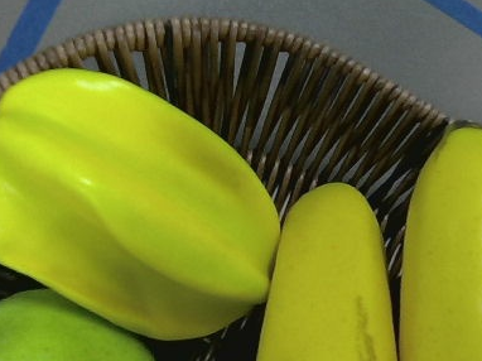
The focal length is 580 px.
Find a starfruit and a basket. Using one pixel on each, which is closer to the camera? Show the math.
Starfruit: at (97, 191), depth: about 15.4 cm
Basket: at (313, 120), depth: about 21.8 cm
Comparison: 15.4 < 21.8
Closer: starfruit
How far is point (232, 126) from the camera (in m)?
0.218
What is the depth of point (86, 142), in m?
0.159
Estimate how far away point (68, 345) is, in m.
0.161
